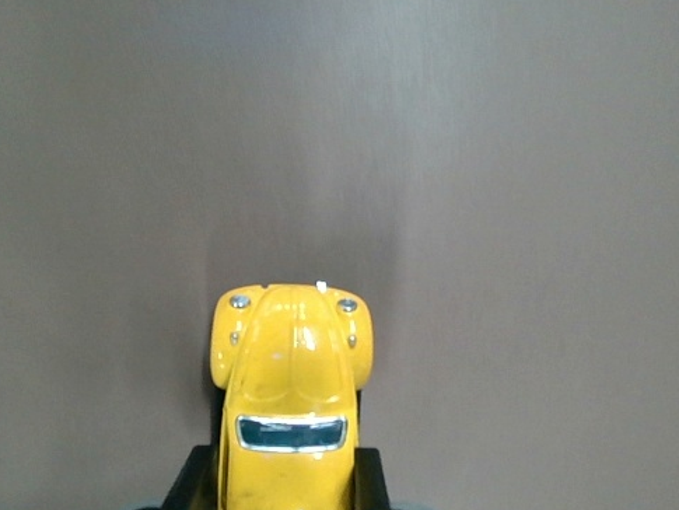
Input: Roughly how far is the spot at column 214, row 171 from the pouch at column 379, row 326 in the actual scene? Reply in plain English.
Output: I don't see the pouch anywhere in the frame.
Input: How far from the spot at column 286, row 261 is the spot at column 492, row 198? Reply in plain English.
Output: 7 cm
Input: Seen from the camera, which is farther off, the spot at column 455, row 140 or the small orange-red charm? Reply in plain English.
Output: No small orange-red charm in view, so I can't say.
